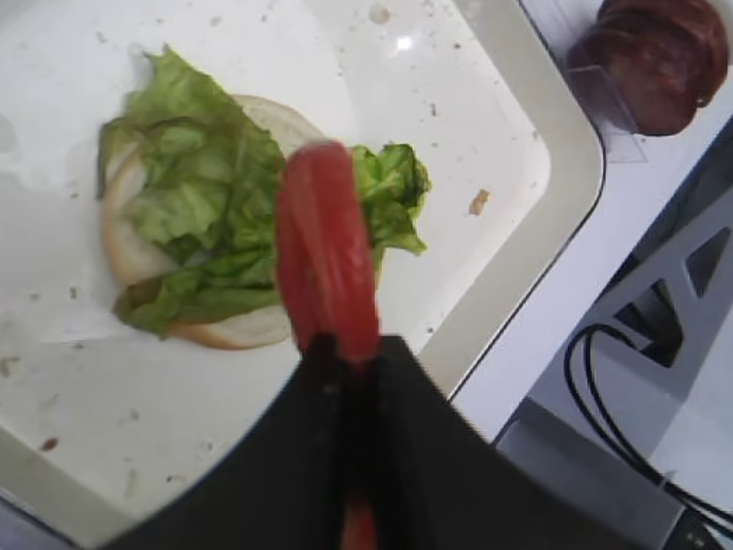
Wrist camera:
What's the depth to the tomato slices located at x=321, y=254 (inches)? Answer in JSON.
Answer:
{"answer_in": 4.4}
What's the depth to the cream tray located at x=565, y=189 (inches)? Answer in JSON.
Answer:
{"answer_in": 12.8}
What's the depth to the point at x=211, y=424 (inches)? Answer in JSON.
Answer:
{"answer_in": 10.4}
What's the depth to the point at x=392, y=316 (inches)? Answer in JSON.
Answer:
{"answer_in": 11.7}
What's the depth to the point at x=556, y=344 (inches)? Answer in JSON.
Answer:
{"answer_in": 14.0}
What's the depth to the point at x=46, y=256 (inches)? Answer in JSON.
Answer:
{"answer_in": 8.8}
